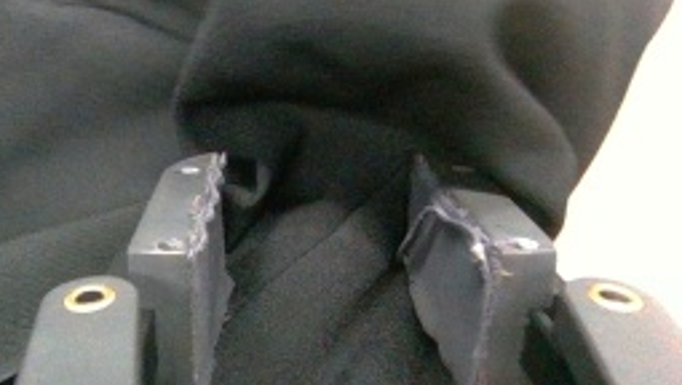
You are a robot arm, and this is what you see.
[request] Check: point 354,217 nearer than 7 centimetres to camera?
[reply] no
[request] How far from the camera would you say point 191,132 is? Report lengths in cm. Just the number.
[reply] 10.9
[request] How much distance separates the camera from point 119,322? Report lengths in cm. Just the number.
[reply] 6.4
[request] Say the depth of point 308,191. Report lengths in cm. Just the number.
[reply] 11.1
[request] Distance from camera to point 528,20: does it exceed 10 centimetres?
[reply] no
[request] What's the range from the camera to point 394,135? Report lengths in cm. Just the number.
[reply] 10.2
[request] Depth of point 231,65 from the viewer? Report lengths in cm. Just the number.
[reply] 9.3
